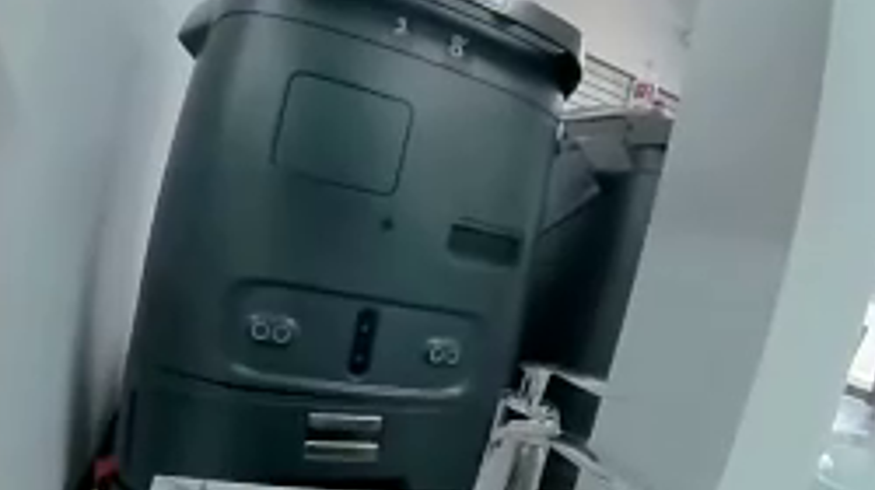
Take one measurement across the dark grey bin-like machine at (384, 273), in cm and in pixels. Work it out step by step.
Physical size ≈ 51.4 cm
Opposite edges: (150, 236), (527, 297)
Apparent size = sqrt((527 - 150)^2 + (297 - 236)^2) = 382 px
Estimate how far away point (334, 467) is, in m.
0.671
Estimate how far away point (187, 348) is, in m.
0.592
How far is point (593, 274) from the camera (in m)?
1.059
